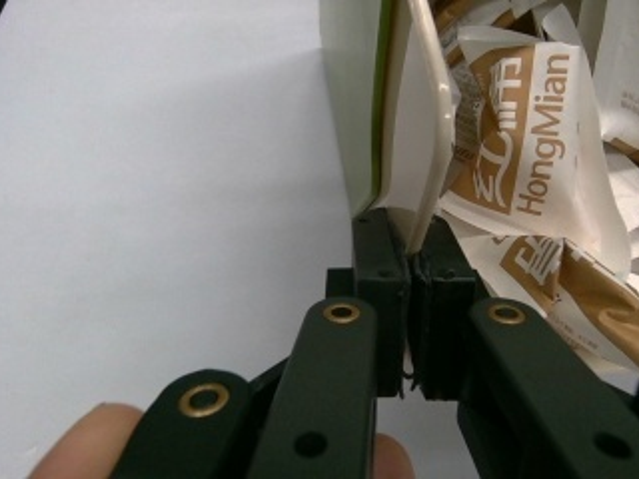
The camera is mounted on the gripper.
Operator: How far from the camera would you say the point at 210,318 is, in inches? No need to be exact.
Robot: Depth: 6 inches.
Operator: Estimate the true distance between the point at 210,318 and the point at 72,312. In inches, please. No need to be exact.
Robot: Just about 2 inches.
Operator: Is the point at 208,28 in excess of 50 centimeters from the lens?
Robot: No
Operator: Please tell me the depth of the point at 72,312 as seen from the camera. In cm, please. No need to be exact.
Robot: Roughly 16 centimeters from the viewpoint.
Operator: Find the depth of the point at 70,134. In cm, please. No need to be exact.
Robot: Close to 21 centimeters.
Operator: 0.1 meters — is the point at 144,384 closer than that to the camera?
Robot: No
